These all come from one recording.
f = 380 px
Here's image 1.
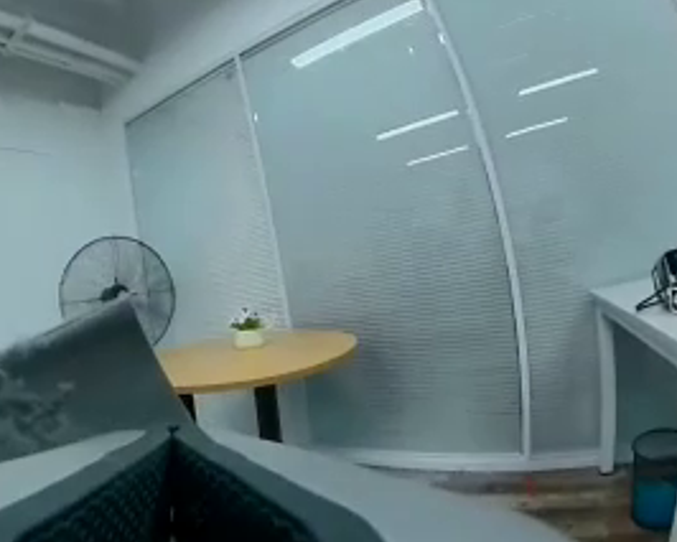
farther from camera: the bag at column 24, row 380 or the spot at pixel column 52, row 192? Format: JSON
{"value": "spot at pixel column 52, row 192"}

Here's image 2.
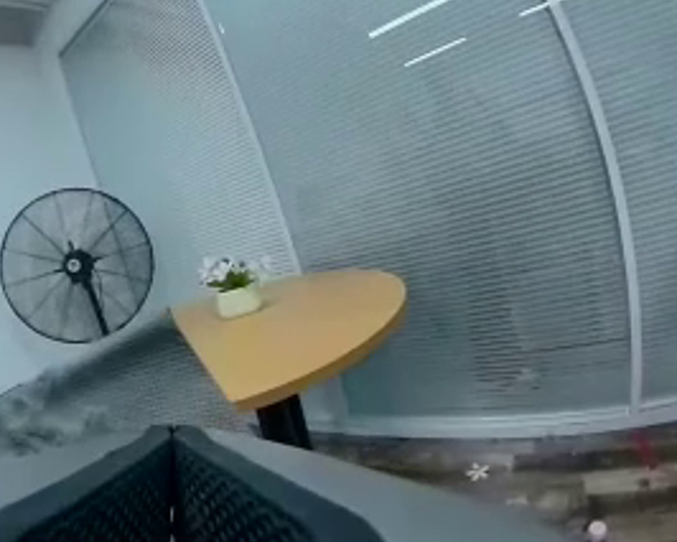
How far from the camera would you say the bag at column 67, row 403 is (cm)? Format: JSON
{"value_cm": 16}

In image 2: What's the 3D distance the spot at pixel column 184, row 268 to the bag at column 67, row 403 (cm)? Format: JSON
{"value_cm": 173}

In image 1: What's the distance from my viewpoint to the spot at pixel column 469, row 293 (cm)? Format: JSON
{"value_cm": 182}

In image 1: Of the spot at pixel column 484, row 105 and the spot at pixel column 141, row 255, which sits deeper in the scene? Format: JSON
{"value": "spot at pixel column 141, row 255"}

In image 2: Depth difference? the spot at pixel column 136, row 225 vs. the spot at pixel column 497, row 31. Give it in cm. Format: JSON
{"value_cm": 64}

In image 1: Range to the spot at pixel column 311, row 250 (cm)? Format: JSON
{"value_cm": 205}

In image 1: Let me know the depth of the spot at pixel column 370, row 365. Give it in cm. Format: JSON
{"value_cm": 199}

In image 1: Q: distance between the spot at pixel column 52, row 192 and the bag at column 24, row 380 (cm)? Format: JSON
{"value_cm": 261}

